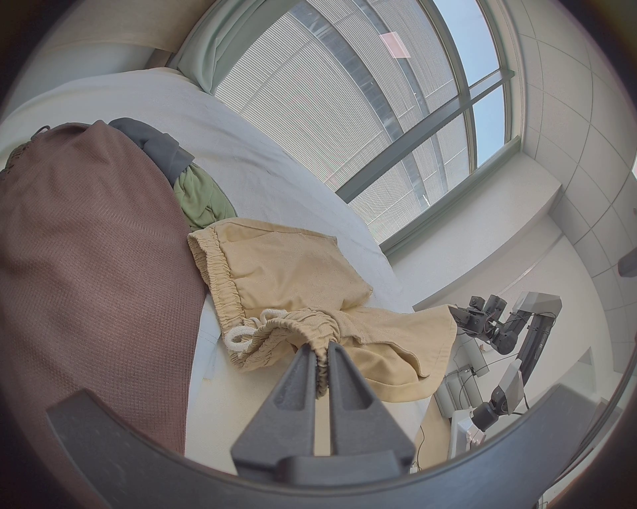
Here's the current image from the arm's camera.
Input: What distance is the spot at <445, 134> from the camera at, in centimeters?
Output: 122 cm
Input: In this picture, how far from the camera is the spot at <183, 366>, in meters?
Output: 0.10 m
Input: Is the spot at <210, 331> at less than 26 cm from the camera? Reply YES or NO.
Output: YES
